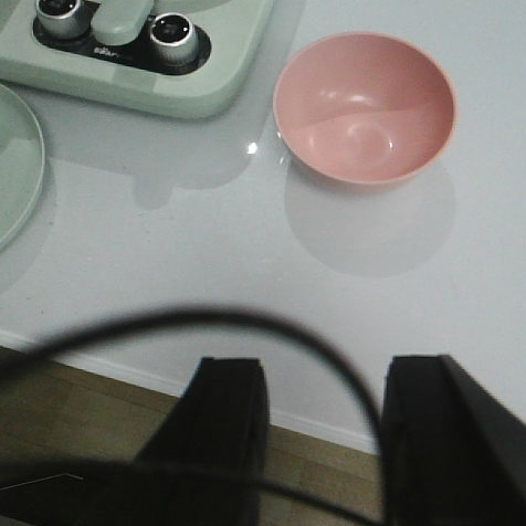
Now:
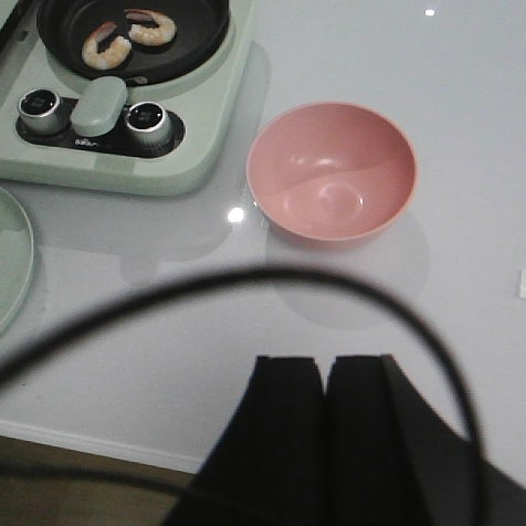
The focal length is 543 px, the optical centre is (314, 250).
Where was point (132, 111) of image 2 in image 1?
[157, 21]
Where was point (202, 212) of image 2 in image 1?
[222, 140]
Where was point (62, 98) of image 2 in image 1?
[83, 1]
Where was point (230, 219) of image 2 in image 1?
[251, 149]
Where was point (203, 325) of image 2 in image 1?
[215, 257]
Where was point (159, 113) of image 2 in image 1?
[186, 27]
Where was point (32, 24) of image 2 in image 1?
out of view
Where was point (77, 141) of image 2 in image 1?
[97, 50]
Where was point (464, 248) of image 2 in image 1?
[493, 205]
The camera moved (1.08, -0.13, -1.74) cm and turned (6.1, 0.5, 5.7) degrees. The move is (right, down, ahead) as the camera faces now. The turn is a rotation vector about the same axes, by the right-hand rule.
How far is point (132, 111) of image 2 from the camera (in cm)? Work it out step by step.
Same point in image 1: (157, 21)
Lens distortion: small
Corrected for the turn = (157, 21) rotated by (-6.1, -0.5, -5.7) degrees = (139, 102)
Disparity in y = 102 - 111 = -9 px, too small to triangulate
Depth ≈ 42.1 cm
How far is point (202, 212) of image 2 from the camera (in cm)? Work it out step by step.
Same point in image 1: (222, 140)
Lens distortion: small
Corrected for the turn = (222, 140) rotated by (-6.1, -0.5, -5.7) degrees = (211, 209)
Disparity in x = 211 - 202 = 9 px, too small to triangulate
Depth ≈ 47.2 cm
